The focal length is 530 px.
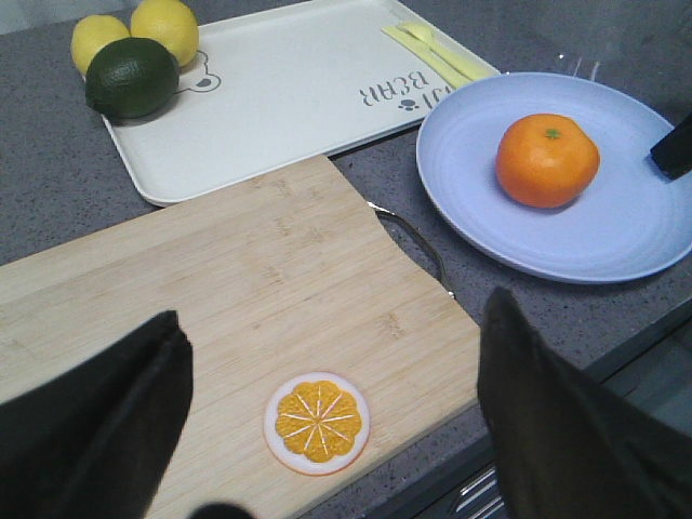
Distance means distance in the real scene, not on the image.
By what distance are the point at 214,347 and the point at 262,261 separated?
74 millimetres

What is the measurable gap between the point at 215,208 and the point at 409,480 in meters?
0.238

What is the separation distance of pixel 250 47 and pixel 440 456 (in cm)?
48.0

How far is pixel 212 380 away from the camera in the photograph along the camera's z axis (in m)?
0.315

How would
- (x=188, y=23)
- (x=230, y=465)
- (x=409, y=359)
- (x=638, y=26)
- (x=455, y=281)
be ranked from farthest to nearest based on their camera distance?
(x=638, y=26), (x=188, y=23), (x=455, y=281), (x=409, y=359), (x=230, y=465)

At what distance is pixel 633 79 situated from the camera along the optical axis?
569mm

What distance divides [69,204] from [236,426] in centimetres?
24.7

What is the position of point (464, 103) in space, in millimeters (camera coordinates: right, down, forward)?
(108, -121, 488)

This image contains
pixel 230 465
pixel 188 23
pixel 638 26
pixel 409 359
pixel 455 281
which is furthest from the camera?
pixel 638 26

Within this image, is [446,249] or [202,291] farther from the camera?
[446,249]

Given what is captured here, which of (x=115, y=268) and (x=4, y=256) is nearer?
(x=115, y=268)

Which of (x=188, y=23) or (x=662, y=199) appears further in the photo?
(x=188, y=23)

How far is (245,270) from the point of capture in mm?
371

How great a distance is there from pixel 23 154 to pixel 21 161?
0.41 inches

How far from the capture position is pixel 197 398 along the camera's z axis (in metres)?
0.307

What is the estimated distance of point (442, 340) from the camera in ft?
1.101

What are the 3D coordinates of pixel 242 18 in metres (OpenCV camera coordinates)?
(-0.123, -0.255, 0.628)

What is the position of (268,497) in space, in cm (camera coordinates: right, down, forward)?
(-4.0, 13.4, 27.2)

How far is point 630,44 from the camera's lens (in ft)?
2.030

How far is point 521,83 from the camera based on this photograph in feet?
1.656

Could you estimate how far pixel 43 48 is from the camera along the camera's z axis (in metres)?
0.598

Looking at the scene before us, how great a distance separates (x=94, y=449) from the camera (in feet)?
0.249

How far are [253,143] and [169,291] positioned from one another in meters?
0.180
